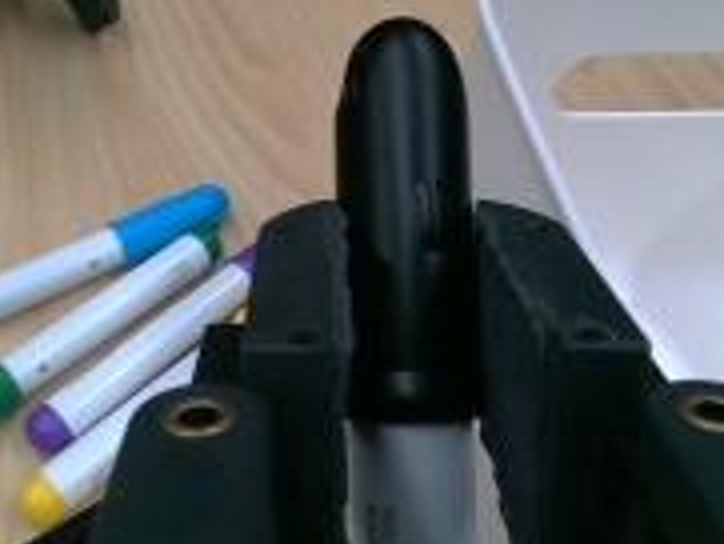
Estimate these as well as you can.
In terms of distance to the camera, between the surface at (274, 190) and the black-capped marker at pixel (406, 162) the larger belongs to the surface at (274, 190).
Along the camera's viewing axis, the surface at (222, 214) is 32.6 cm out.
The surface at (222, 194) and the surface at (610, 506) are 26.4 cm apart.
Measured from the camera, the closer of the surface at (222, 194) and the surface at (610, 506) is the surface at (610, 506).
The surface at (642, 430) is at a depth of 7.2 cm.
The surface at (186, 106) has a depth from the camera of 37.2 cm.
